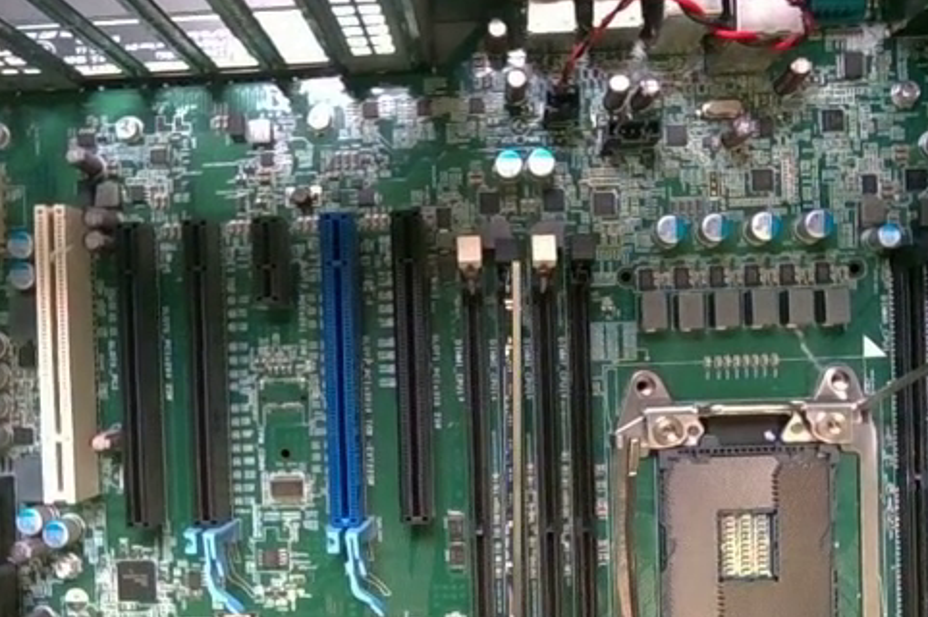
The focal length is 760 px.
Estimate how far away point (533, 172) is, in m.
0.22
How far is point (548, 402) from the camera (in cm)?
22.2
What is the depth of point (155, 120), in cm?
22.9
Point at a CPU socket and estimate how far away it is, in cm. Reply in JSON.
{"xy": [747, 542], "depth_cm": 22.1}
